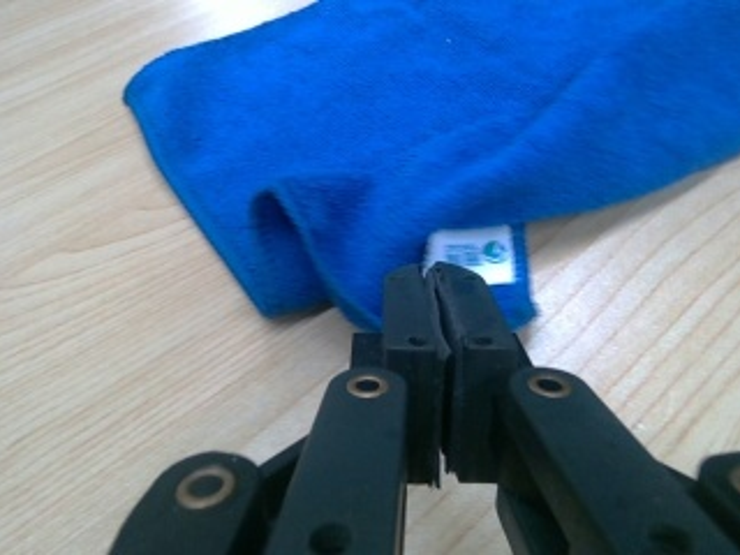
Nearer to camera: the point at 19,230, or the point at 237,472?
(A) the point at 237,472
(B) the point at 19,230
A
Camera-to-point at 408,42 range?
(A) 45.1 cm
(B) 85.5 cm
(C) 162.4 cm
(D) 23.7 cm
D
Which object lies further away from the lens, the point at 137,445 or the point at 40,146?
(A) the point at 137,445
(B) the point at 40,146
B
Find the distance between the point at 24,112 and the camera.
(A) 23.1 cm
(B) 10.7 cm
A
what is distance between the point at 40,146 and the point at 237,472
(A) 12.7 cm
(B) 7.5 cm
(C) 21.5 cm
(D) 36.4 cm
C
Give the depth of the point at 246,368 relative to the camera.
(A) 14.9 cm
(B) 32.4 cm
A
